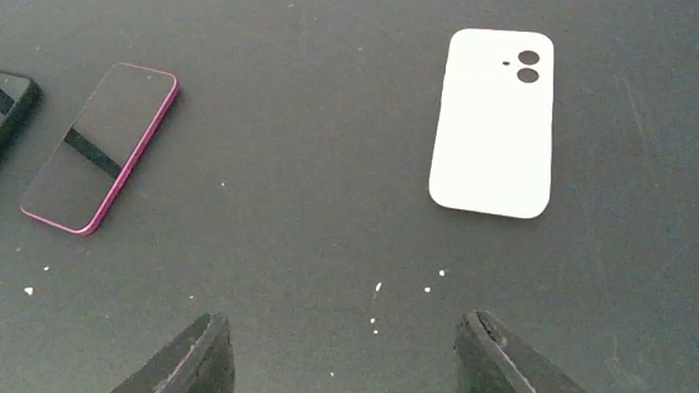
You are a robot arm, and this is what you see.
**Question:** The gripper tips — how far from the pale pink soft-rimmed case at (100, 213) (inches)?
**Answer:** 12.5 inches

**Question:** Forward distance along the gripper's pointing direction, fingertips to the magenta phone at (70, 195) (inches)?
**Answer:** 10.0 inches

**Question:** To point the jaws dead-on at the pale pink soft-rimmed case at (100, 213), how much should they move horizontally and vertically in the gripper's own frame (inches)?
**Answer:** 7.0 inches left, then 4.7 inches down

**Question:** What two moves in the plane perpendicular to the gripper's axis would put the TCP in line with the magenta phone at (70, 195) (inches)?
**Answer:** 8.1 inches left, then 4.5 inches down

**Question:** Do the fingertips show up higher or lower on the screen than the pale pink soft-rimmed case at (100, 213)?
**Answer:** lower

